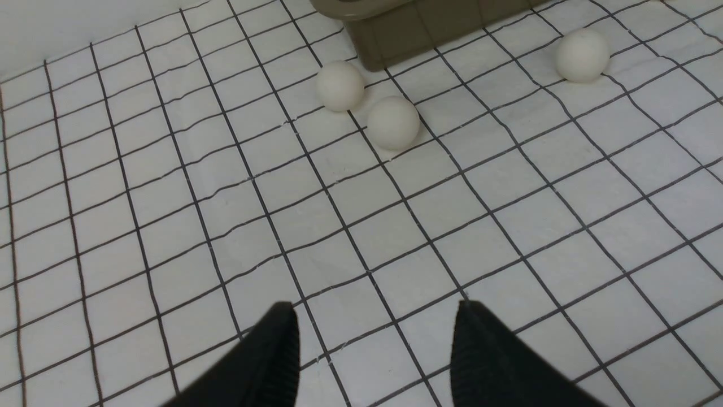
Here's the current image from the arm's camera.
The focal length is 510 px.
the spot at pixel [242, 150] depth from viewpoint: 42.3 cm
the spot at pixel [569, 347] distance from lens: 31.1 cm
depth to the spot at pixel [673, 233]: 33.9 cm
camera proximity the spot at pixel [245, 40] vs the spot at pixel [658, 115]: the spot at pixel [658, 115]
distance from camera to the spot at pixel [479, 182]: 37.7 cm
